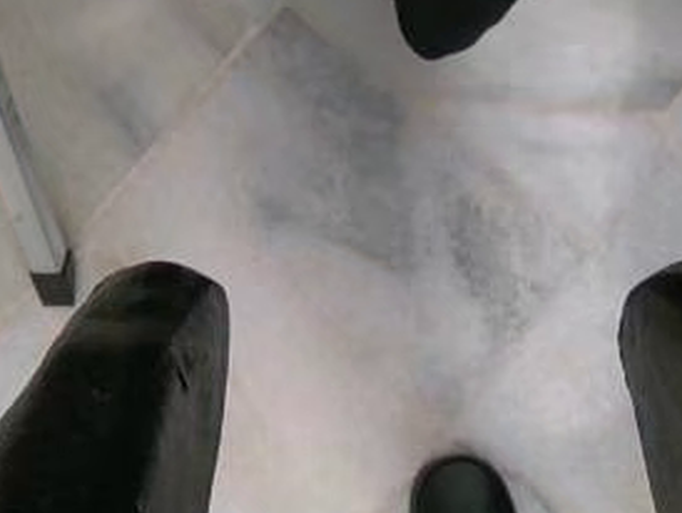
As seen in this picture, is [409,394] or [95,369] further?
[409,394]

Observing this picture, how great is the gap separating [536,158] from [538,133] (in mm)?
17

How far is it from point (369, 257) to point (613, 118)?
18.8cm

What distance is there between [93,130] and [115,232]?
70 millimetres

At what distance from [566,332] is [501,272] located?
0.06 m

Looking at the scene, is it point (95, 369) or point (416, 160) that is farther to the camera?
point (416, 160)

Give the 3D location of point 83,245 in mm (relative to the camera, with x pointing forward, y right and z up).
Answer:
(671, -169, 7)

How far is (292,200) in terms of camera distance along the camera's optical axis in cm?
67.3

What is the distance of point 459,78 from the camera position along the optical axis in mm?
679

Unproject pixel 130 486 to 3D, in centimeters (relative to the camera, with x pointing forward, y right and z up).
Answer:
(6.5, -1.3, -1.5)

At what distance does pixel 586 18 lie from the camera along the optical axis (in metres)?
0.68

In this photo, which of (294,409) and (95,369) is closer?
(95,369)

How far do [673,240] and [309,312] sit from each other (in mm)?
244

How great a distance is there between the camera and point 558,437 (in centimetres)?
65.7

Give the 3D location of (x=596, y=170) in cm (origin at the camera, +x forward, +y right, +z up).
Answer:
(67.2, 17.0, 5.7)

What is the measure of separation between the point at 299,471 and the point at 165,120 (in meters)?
0.25

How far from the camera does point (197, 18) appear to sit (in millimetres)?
684

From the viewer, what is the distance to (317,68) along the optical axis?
0.68 metres

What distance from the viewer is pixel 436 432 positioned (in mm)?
659

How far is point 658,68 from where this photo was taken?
26.68 inches

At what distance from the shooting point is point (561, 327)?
2.177 feet
